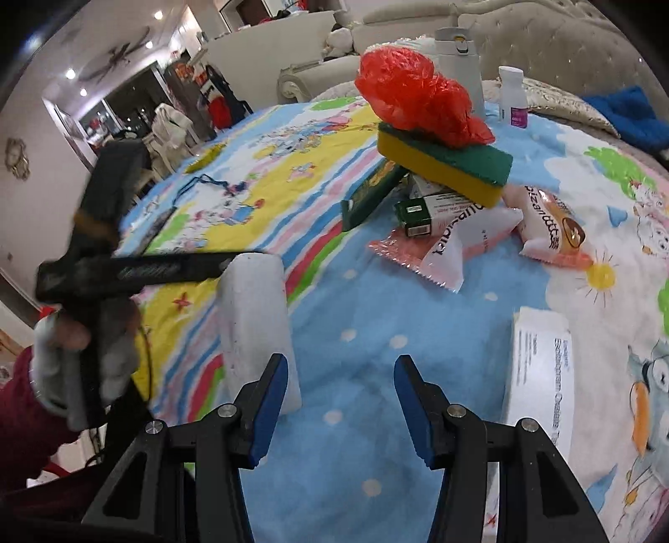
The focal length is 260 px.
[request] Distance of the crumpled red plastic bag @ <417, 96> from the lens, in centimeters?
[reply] That's 10.6 cm.
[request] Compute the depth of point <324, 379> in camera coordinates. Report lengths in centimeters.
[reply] It's about 15.0 cm away.
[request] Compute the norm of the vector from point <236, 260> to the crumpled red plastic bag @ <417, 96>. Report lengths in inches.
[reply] About 5.5 in.
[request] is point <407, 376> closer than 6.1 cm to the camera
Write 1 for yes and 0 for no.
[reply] 0
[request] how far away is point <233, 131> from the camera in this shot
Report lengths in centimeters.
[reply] That's 67.5 cm.
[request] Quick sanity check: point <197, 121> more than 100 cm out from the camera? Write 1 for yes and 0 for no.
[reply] 1
